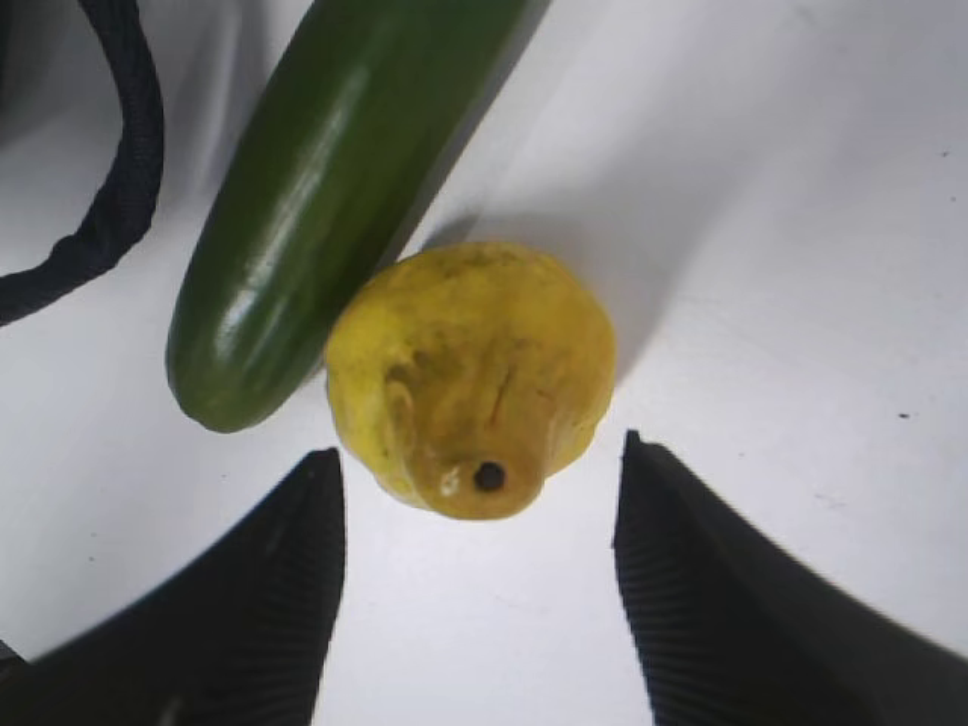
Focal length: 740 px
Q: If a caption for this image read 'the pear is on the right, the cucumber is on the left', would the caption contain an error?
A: No.
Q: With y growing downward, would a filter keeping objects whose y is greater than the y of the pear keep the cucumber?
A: No.
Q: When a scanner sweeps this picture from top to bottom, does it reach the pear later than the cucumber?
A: Yes.
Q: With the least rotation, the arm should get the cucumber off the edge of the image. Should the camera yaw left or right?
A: Right.
